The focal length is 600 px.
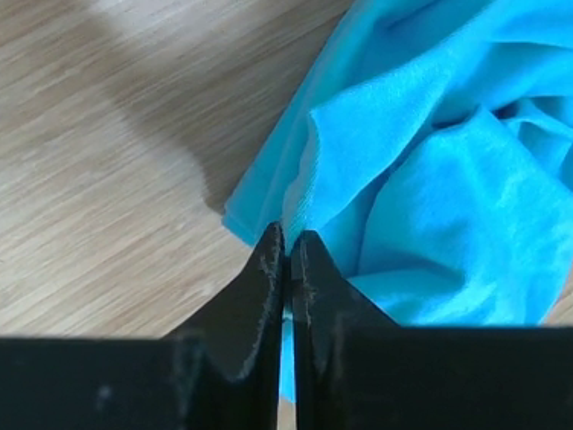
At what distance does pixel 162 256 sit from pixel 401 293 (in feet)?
0.291

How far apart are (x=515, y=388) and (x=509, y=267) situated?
214mm

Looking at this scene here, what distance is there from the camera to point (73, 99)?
0.182 meters

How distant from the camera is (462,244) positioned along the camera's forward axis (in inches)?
8.51

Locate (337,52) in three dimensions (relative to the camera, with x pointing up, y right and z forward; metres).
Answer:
(0.052, 0.016, 0.187)

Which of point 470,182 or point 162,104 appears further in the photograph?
point 470,182

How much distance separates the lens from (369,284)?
227mm

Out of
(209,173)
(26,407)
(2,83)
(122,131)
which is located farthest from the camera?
(209,173)

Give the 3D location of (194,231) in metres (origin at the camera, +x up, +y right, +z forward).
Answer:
(-0.006, -0.034, 0.225)

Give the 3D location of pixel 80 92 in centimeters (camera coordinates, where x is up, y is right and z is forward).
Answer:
(3.8, -6.3, 18.2)

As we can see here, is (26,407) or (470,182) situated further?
(470,182)

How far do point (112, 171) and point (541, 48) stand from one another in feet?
0.522

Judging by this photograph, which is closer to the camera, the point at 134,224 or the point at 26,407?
the point at 26,407

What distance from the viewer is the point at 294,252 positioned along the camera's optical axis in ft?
0.412

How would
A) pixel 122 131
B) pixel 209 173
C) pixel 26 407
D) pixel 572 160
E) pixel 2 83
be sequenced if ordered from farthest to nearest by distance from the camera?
pixel 572 160, pixel 209 173, pixel 122 131, pixel 2 83, pixel 26 407

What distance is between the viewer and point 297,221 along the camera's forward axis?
0.146 m

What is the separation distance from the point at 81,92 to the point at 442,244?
13.3cm

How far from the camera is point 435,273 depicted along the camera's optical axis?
0.721 ft

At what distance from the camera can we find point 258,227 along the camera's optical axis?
8.33 inches

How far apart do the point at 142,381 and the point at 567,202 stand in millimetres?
240

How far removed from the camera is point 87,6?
17.1 centimetres

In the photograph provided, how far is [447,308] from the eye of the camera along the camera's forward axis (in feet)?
0.714
